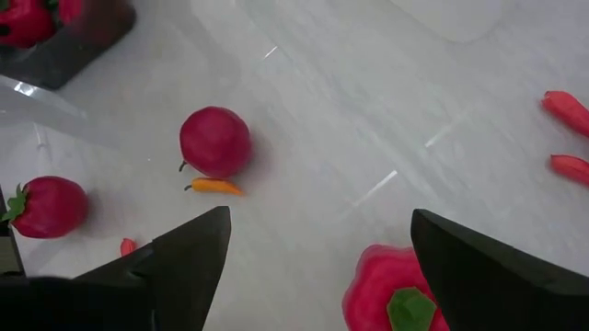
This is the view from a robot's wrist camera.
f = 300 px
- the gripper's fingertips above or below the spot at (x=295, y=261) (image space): Above
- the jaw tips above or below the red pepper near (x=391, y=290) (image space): Above
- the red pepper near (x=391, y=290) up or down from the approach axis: Down
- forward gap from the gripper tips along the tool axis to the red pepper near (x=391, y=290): 4.5 centimetres
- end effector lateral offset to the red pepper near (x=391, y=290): Right 4.6 centimetres
